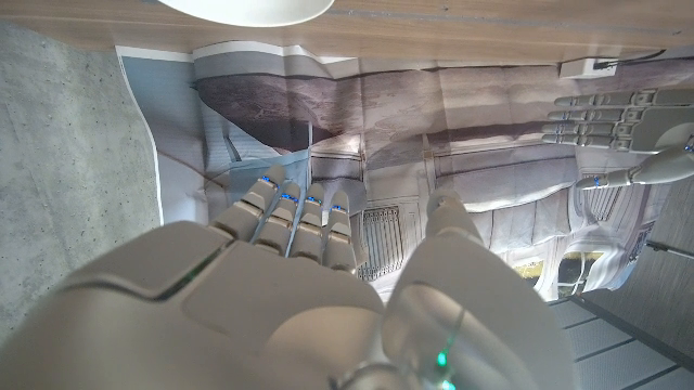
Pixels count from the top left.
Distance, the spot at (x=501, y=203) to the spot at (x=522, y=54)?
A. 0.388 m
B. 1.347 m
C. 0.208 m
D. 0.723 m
A
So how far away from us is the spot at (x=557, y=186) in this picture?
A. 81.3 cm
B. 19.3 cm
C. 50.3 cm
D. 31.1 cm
A
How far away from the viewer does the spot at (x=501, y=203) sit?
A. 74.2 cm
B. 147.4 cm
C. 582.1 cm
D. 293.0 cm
A
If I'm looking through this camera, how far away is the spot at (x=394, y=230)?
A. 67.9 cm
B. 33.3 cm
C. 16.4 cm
A
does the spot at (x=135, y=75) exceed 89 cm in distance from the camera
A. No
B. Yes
A
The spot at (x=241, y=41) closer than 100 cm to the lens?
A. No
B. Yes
B
